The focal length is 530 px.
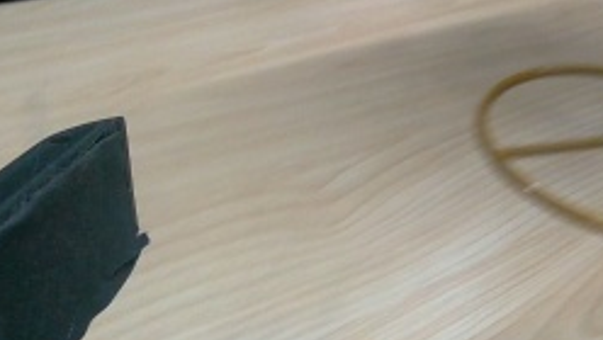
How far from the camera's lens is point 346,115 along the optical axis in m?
0.310

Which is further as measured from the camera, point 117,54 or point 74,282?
point 117,54

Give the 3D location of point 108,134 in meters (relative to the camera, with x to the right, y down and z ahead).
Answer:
(-0.030, -0.006, 0.084)

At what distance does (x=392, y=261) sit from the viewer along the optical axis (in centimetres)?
22.1

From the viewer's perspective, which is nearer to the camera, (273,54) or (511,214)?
(511,214)

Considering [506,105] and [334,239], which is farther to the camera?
[506,105]

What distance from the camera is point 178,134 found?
0.302 m

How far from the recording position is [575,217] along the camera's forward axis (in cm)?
23.3

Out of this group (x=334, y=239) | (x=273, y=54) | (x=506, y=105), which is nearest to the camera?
(x=334, y=239)

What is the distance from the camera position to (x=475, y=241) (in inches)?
8.91

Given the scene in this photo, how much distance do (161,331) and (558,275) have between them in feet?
0.508

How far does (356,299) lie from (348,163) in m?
0.084

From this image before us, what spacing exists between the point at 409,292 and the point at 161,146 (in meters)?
0.158

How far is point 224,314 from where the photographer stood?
207 mm

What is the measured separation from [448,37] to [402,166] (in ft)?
0.542

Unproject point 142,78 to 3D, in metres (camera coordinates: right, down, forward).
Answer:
(-0.106, -0.061, 0.356)

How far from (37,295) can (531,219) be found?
8.46 inches

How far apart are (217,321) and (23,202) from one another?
148mm

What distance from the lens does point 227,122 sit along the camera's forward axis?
1.018 feet

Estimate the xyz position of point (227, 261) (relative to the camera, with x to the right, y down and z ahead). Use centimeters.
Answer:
(-3.0, 3.8, 22.7)

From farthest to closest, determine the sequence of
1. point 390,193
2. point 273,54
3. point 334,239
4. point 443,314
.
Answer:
1. point 273,54
2. point 390,193
3. point 334,239
4. point 443,314

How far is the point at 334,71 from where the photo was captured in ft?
1.156

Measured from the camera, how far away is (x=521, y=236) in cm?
22.7
